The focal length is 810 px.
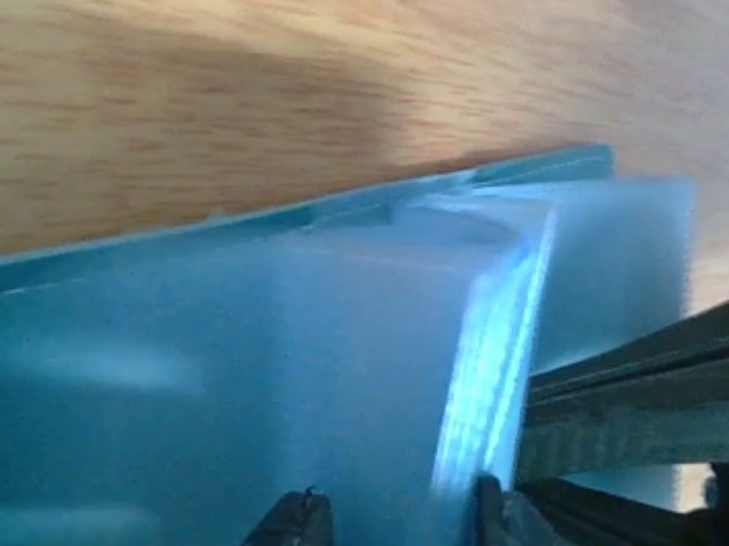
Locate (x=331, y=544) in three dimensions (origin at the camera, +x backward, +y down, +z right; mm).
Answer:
(-89, 30, -4)

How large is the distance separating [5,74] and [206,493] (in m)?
0.053

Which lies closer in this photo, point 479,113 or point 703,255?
point 479,113

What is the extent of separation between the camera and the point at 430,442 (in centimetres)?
9.0

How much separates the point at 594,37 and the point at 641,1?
0.027 metres

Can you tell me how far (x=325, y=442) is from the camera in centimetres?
9.6

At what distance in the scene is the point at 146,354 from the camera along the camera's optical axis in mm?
93

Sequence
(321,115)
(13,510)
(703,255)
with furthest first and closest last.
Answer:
(703,255) → (321,115) → (13,510)

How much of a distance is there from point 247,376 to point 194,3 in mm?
45

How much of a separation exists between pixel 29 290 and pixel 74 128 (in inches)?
0.69

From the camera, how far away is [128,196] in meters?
0.091

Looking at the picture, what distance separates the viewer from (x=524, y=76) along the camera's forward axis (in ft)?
0.497

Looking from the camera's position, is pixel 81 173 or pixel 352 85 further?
pixel 352 85

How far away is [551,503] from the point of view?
0.143m

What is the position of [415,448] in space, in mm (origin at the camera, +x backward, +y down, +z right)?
(-91, 20, 6)

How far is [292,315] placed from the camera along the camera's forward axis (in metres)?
0.102

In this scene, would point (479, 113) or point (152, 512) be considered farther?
point (479, 113)

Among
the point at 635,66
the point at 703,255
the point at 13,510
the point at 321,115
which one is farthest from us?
the point at 703,255

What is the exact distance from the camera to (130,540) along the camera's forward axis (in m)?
0.093

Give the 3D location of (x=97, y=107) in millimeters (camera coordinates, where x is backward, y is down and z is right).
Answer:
(-86, -18, -28)

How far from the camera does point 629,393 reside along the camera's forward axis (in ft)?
0.402

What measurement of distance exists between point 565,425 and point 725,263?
180 mm

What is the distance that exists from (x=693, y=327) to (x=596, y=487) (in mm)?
38
